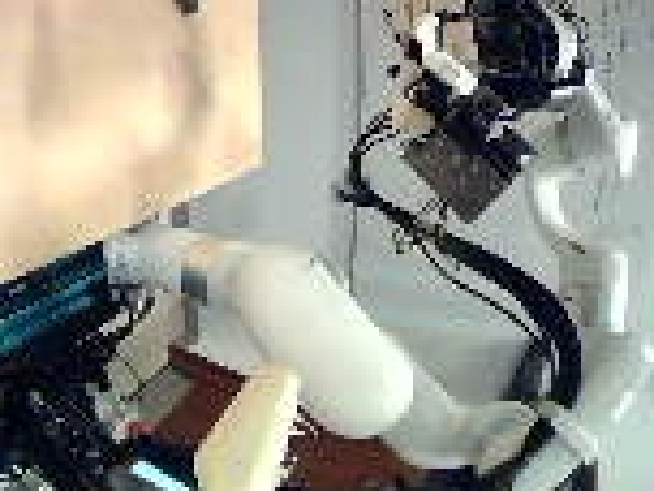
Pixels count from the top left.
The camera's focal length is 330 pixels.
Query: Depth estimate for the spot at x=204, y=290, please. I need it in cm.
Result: Approximately 39.9 centimeters.
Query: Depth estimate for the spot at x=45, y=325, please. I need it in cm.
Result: Approximately 33.6 centimeters.
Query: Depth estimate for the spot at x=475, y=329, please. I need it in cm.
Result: Approximately 123.1 centimeters.
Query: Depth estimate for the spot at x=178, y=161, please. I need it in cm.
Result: Approximately 45.4 centimeters.
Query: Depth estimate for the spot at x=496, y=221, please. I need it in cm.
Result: Approximately 104.6 centimeters.
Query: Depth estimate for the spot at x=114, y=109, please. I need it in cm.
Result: Approximately 30.9 centimeters.
